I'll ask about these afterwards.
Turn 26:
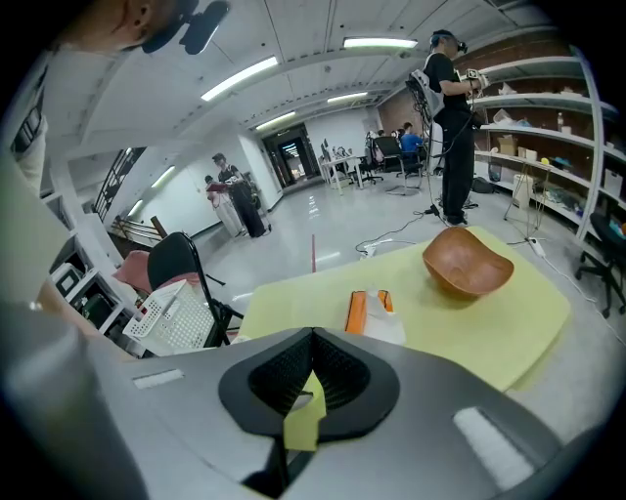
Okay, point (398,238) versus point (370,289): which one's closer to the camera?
Point (370,289)
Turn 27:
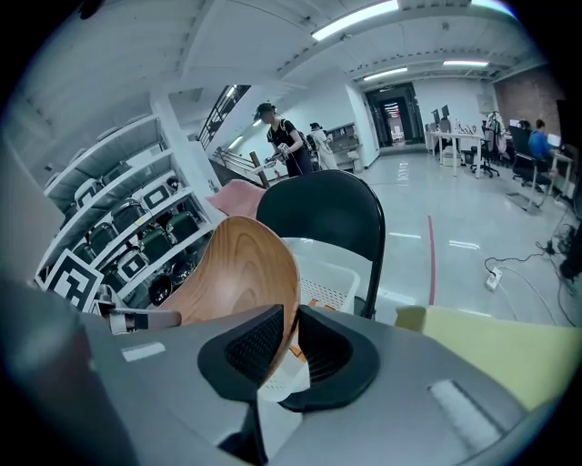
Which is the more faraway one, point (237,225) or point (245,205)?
Point (245,205)
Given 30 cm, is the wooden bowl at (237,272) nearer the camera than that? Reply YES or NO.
YES
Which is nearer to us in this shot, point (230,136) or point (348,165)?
Point (348,165)
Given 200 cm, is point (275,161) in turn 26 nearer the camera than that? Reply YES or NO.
NO
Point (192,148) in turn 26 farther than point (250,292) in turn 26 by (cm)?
Approx. 156 cm
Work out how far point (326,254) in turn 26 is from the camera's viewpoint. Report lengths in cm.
Approx. 142 cm
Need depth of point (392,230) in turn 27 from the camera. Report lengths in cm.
Approx. 114 cm
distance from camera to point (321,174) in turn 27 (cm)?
Approx. 32 cm
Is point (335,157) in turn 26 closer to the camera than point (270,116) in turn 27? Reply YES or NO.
NO
